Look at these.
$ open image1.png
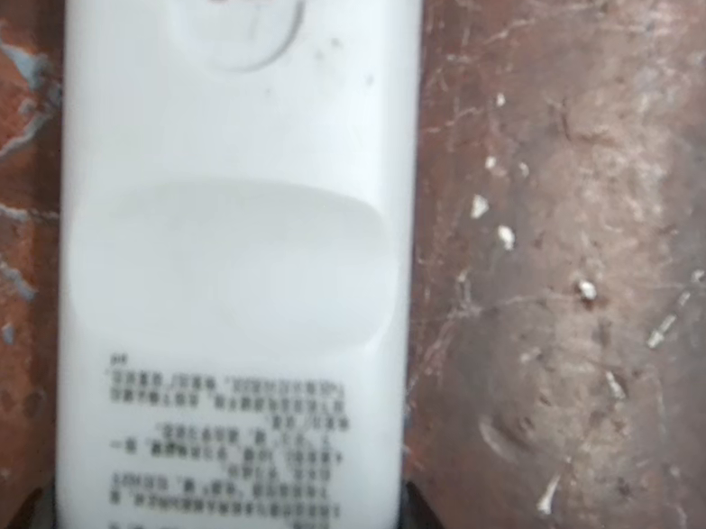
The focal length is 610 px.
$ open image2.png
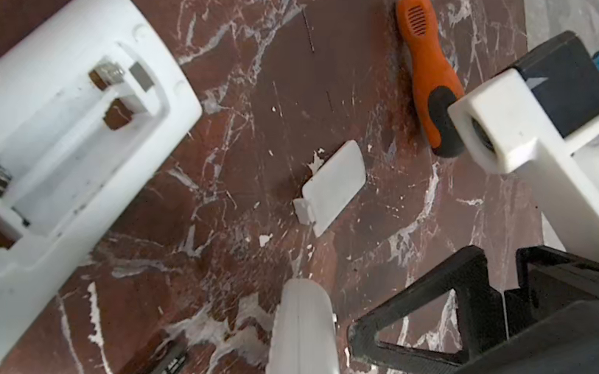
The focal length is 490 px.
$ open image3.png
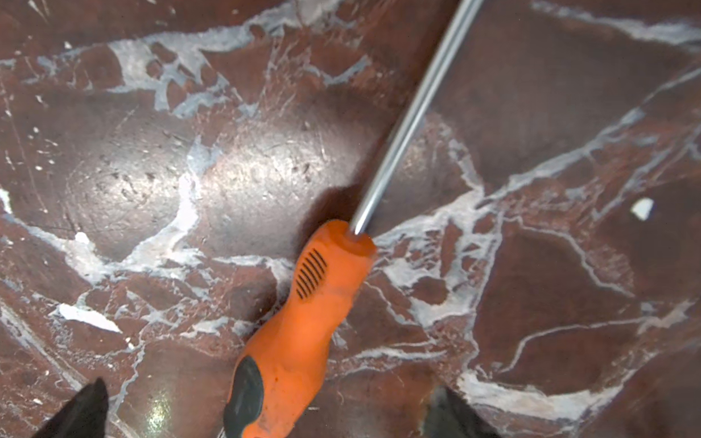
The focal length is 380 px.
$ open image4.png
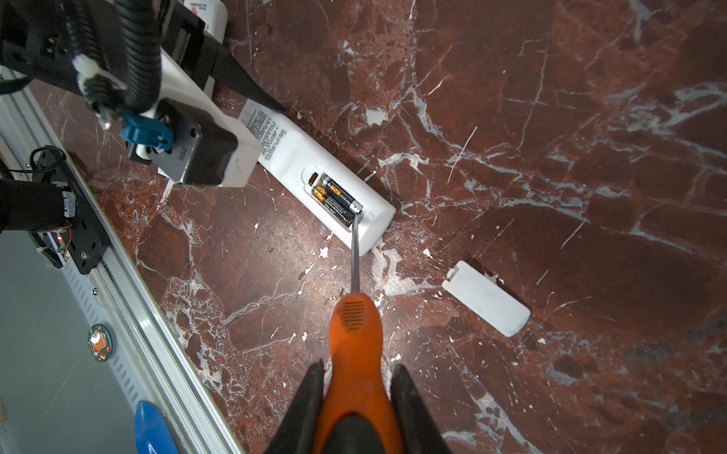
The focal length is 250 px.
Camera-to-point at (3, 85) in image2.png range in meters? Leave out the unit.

0.125

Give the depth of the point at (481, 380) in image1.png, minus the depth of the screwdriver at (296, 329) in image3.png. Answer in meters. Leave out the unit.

-0.025

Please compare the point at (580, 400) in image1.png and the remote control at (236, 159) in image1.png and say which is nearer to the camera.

remote control at (236, 159) in image1.png

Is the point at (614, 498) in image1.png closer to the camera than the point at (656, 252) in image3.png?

Yes.

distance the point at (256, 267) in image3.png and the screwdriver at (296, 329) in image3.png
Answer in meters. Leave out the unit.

0.026

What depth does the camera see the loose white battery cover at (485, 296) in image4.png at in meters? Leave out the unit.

0.191

